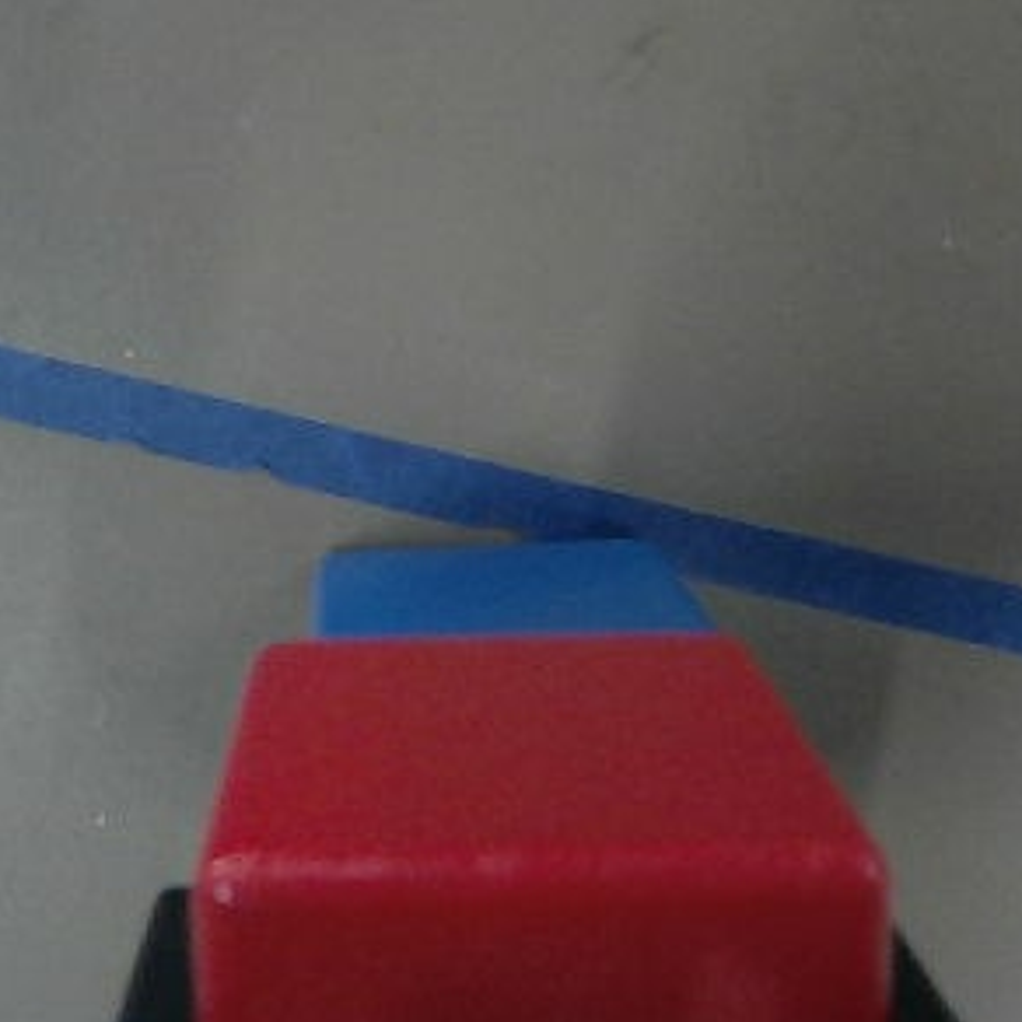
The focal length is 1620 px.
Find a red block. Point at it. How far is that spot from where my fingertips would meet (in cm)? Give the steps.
Where the fingertips would meet: at (511, 982), depth: about 16.0 cm
Red block: at (540, 901), depth: about 11.6 cm
Ahead = object depth - fingertip depth = 11.6 - 16.0 = -4.4 cm
Right of the fingertips: about -0.1 cm
Down from the fingertips: about -2.2 cm
Straight-line distance = sqrt(ahead^2 + right^2 + down^2) = sqrt((-4.4)^2 + (-0.1)^2 + (-2.2)^2) = 4.9 cm
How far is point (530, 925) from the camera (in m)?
0.116
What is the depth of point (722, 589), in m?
0.234
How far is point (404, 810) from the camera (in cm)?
12.4
